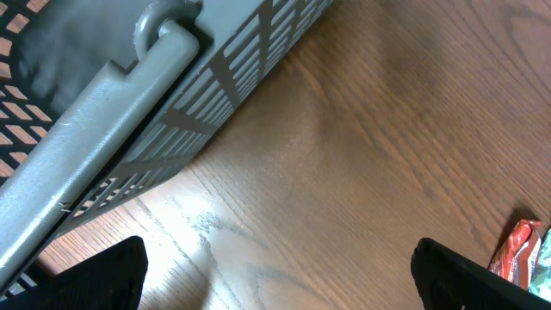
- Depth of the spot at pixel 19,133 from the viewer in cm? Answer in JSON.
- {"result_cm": 28.2}
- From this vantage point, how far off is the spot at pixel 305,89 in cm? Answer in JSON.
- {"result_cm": 35.1}
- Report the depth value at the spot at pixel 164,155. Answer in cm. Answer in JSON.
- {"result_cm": 19.4}
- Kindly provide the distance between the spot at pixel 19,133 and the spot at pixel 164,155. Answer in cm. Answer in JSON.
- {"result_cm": 20.6}
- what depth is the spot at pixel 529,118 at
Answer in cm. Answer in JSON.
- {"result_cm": 35.5}
